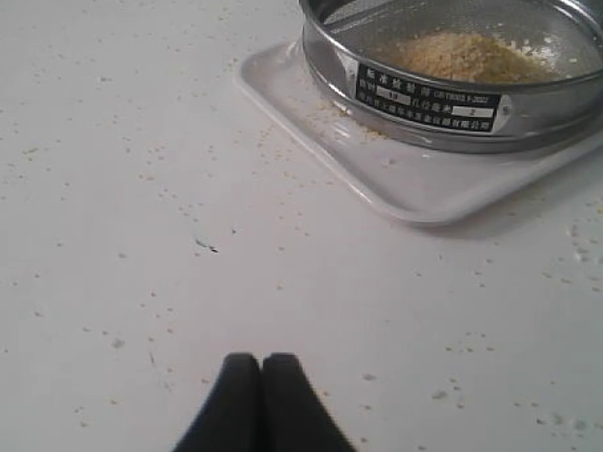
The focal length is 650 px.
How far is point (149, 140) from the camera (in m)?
0.38
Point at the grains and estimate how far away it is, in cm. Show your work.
Location: (468, 56)
Endpoints: (379, 48), (543, 63)
Size in pixels = √((543 − 379)² + (63 − 48)²) = 165 px
Actual size ≈ 9.9 cm
Depth = focal length × actual size ÷ size in pixels = 650 × 9.9 ÷ 165 = 39.0 cm
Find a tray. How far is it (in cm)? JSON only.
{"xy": [425, 182], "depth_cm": 34.4}
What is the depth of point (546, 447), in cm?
23.6
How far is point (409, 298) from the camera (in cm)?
29.1
